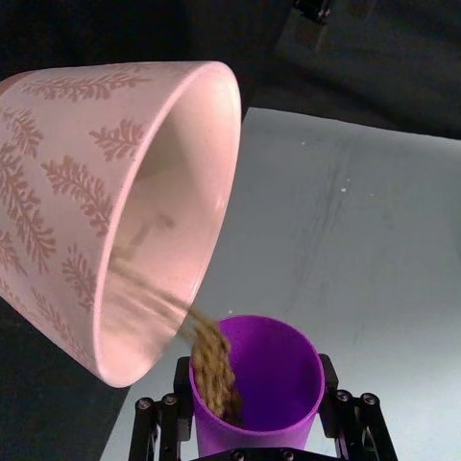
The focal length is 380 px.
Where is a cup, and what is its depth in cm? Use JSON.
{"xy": [87, 177], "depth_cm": 10.4}
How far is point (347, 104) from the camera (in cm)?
76.4
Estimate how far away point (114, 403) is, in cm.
37.0
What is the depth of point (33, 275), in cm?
11.5
